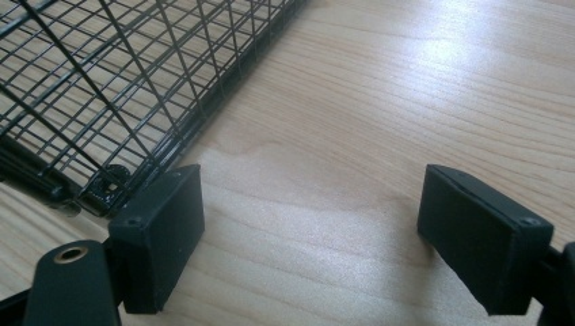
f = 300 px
Q1. Next, the distance between the spot at pixel (263, 65) and the spot at pixel (25, 212).
A: 11.1 cm
B: 6.3 cm
C: 19.5 cm
D: 3.6 cm
A1. A: 11.1 cm

Q2. What distance is the spot at pixel (25, 212) from the camera at?
A: 10.5 cm
B: 4.9 cm
A2. A: 10.5 cm

Q3. What depth would a depth sensor at the camera report for the spot at pixel (263, 65)?
A: 14.2 cm
B: 22.8 cm
C: 5.5 cm
D: 8.8 cm
A3. A: 14.2 cm

